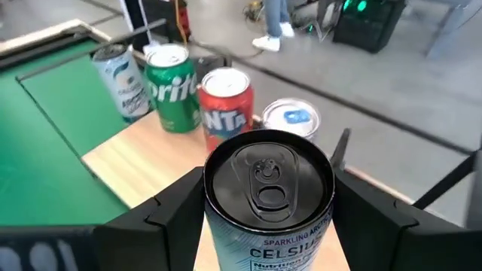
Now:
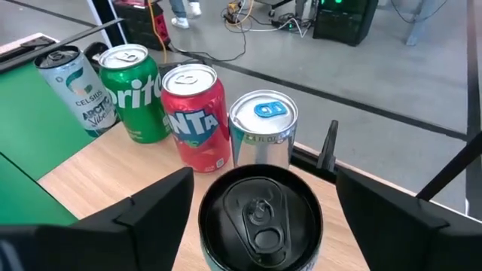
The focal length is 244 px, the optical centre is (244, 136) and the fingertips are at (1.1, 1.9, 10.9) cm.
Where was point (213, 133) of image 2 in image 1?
[240, 130]
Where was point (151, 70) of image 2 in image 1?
[189, 70]
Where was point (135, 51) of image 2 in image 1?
[178, 53]
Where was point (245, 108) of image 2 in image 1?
[275, 113]
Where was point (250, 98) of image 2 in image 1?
[279, 105]
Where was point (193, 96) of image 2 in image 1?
[228, 98]
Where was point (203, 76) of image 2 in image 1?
[238, 80]
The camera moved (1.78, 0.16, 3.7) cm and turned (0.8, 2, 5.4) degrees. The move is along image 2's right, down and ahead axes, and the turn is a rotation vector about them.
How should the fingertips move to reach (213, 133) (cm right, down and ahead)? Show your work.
Same point in image 1: (240, 130)
Lens distortion: small
Corrected for the turn = (240, 130) rotated by (-0.8, -2, -5.4) degrees = (231, 134)
Shift in x = 231 − 213 = 18 px
Pixels from centre = 231 − 244 = -13 px
Depth = (focal length × move right − pixels from centre × move ahead) ÷ shift = (244 × 1.78 − (-13) × 3.7) ÷ 18 = (434.32 − (-48.1)) ÷ 18 = 482.42 ÷ 18 = 26.8 cm
Right of the camera = (x − centre x) × depth ÷ focal length = (213 − 244) × 26.8 ÷ 244 = -3.4 cm
Down from the camera = (y − centre y) × depth ÷ focal length = (133 − 136) × 26.8 ÷ 244 = -0.3 cm
Offset = (right, down, depth) − fingertips = (-3.4, -0.3, 26.8) − (1.1, 1.9, 10.9) = (-4.5, -2.2, 15.9) cm
Between the fingers? no
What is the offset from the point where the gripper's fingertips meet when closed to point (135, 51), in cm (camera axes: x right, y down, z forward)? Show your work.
Same point in image 1: (178, 53)
Lens distortion: small
Corrected for the turn = (178, 53) rotated by (-0.8, -2, -5.4) degrees = (162, 63)
Shift in x = 162 − 135 = 27 px
Pixels from centre = 162 − 244 = -82 px
Depth = (focal length × move right − pixels from centre × move ahead) ÷ shift = (244 × 1.78 − (-82) × 3.7) ÷ 27 = (434.32 − (-303.4)) ÷ 27 = 737.72 ÷ 27 = 27.3 cm
Right of the camera = (x − centre x) × depth ÷ focal length = (135 − 244) × 27.3 ÷ 244 = -12.2 cm
Down from the camera = (y − centre y) × depth ÷ focal length = (51 − 136) × 27.3 ÷ 244 = -9.5 cm
Offset = (right, down, depth) − fingertips = (-12.2, -9.5, 27.3) − (1.1, 1.9, 10.9) = (-13.3, -11.4, 16.4) cm
Between the fingers? no
